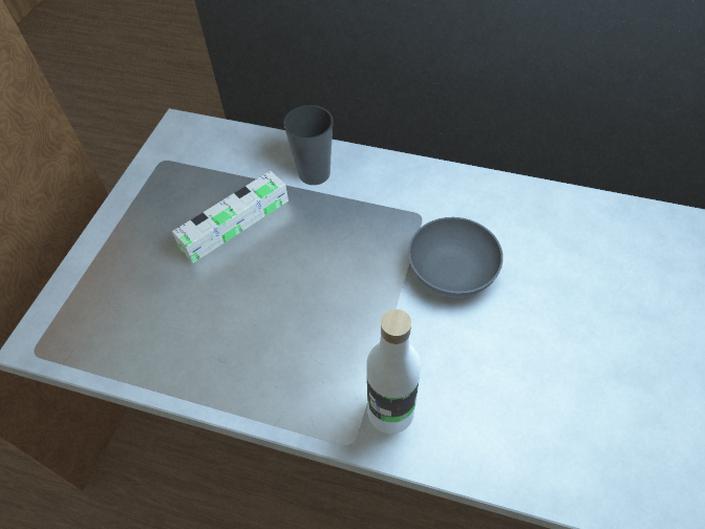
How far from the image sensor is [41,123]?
119.2cm

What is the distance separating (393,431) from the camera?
29.49 inches

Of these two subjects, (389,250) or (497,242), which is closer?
(497,242)

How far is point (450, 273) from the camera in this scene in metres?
0.887

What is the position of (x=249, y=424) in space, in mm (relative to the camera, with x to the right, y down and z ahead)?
(-132, 205, 768)

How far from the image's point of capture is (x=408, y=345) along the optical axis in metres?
0.608

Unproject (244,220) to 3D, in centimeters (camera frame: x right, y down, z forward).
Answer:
(-16.7, -6.8, 93.7)

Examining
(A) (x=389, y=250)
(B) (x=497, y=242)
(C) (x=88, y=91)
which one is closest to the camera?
(B) (x=497, y=242)

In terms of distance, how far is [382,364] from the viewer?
62.7 cm

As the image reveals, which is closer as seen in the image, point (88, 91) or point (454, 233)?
point (454, 233)

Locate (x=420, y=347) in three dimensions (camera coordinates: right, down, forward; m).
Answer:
(0.093, 0.115, 0.822)

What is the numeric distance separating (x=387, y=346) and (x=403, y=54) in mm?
698

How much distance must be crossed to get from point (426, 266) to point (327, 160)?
0.239 m

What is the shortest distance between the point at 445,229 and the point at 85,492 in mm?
1311

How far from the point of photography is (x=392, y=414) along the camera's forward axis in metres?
0.699

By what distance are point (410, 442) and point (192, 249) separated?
1.384ft

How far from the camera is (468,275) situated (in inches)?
34.79

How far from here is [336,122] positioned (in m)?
1.297

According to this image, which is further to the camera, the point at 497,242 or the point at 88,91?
the point at 88,91

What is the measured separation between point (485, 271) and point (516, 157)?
44.5 centimetres

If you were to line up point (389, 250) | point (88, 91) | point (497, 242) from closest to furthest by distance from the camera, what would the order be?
point (497, 242), point (389, 250), point (88, 91)

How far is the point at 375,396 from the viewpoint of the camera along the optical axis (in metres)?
0.678

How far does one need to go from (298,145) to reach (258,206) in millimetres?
113
